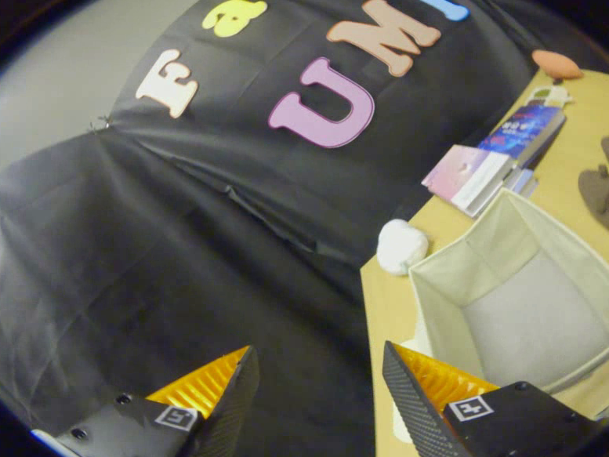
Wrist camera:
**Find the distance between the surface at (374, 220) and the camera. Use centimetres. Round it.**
The surface at (374, 220) sits about 96 cm away.

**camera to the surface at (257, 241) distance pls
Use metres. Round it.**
Roughly 0.88 m.

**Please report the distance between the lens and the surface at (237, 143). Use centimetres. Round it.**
Roughly 85 cm.

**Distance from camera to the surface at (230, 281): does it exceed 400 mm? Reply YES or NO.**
YES

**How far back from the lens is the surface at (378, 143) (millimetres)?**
About 803 mm.

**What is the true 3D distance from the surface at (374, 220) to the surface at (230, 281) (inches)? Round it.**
approx 23 in

